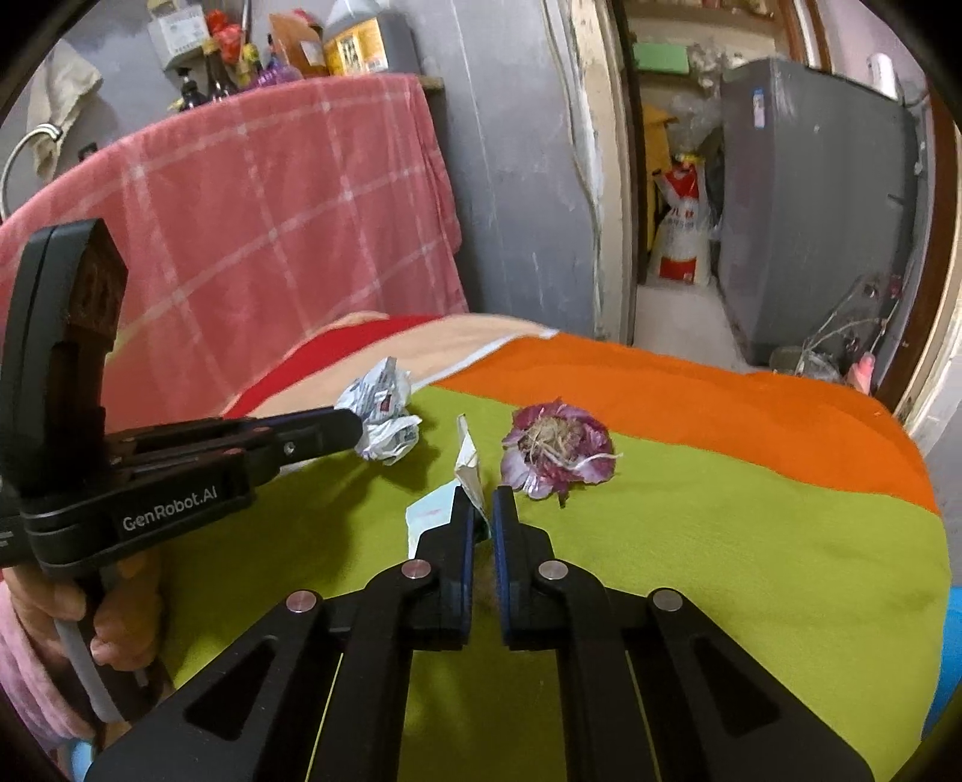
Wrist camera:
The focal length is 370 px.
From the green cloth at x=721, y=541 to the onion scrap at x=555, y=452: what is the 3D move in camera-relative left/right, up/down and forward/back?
left by 2.4 inches, up by 1.3 inches, forward by 1.5 inches
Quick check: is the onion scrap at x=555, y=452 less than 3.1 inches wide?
yes
